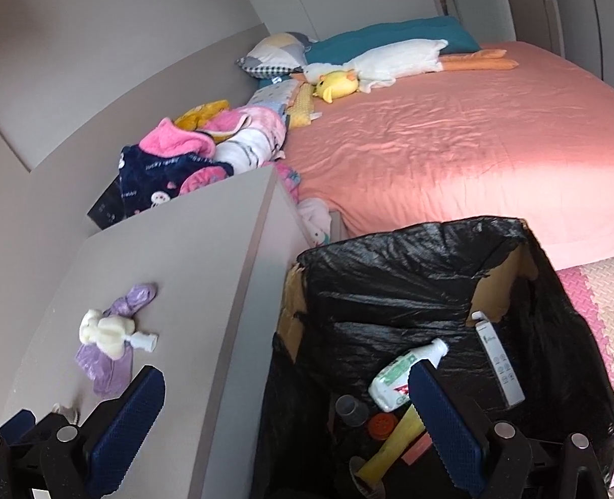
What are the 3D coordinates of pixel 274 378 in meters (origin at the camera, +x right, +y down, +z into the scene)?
(-0.034, 0.138, 0.311)

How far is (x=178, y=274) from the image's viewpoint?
339 millimetres

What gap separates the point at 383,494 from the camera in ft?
1.038

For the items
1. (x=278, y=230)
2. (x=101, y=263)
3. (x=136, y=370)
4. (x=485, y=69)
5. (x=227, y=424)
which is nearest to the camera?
(x=227, y=424)

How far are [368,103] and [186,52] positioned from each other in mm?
816

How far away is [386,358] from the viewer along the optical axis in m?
0.466

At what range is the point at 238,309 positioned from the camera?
281 mm

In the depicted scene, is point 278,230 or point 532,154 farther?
point 532,154

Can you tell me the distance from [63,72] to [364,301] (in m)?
0.904

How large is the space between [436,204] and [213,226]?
0.615m

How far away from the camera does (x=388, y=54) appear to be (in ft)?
4.152

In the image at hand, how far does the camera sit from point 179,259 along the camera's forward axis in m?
0.359

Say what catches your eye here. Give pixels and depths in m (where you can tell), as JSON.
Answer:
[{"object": "trash box", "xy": [387, 265], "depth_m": 0.400}, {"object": "bed", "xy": [488, 144], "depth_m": 0.768}, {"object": "white bottle", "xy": [403, 369]}]

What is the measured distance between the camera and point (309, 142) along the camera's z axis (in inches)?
43.18

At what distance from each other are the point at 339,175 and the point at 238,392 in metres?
0.719

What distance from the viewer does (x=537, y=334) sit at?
0.987 feet

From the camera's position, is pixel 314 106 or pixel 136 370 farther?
pixel 314 106

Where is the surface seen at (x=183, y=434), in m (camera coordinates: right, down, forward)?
(-0.095, 0.142, 0.195)
